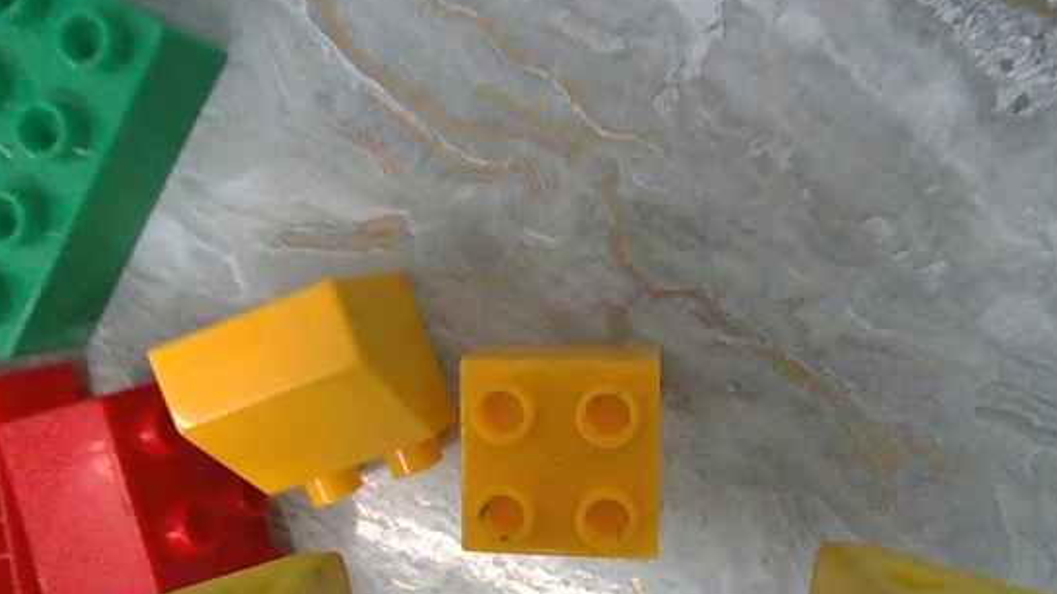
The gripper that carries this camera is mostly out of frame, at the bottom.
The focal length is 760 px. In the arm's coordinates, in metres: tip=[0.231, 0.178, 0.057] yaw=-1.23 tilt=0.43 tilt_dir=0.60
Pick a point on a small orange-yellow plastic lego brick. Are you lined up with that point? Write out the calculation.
Small orange-yellow plastic lego brick: at (559, 419)
Going straight down, the gripper lands at: (597, 530)
Error right in the image ≈ -0.005 m
Error up in the image ≈ 0.017 m
Image right, in the arm's axes = (cos(yaw), sin(yaw)) = (cos(-1.23), sin(-1.23)) = (0.334, -0.942)
Image up, in the arm's axes = (-sin(yaw), cos(yaw)) = (0.942, 0.334)
Move = error right · image right + error up · image up = -0.005 · (0.334, -0.942) + 0.017 · (0.942, 0.334) = (0.014, 0.010) m
New position = tip + move = (0.231, 0.178) + (0.014, 0.010) = (0.245, 0.188) m
Length of the move = √(0.014² + 0.010²) = 0.017 m
Lined up (within 0.02 m)? 0.017 < 0.02, so yes
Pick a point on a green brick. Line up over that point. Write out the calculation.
Green brick: at (74, 94)
Going straight down, the gripper lands at: (597, 530)
Error right in the image ≈ -0.083 m
Error up in the image ≈ 0.070 m
Image right, in the arm's axes = (cos(yaw), sin(yaw)) = (cos(-1.23), sin(-1.23)) = (0.334, -0.942)
Image up, in the arm's axes = (-sin(yaw), cos(yaw)) = (0.942, 0.334)
Move = error right · image right + error up · image up = -0.083 · (0.334, -0.942) + 0.070 · (0.942, 0.334) = (0.038, 0.102) m
New position = tip + move = (0.231, 0.178) + (0.038, 0.102) = (0.269, 0.280) m
Length of the move = √(0.038² + 0.102²) = 0.109 m
Already lined up (within 0.02 m)? 0.109 ≥ 0.02, so no
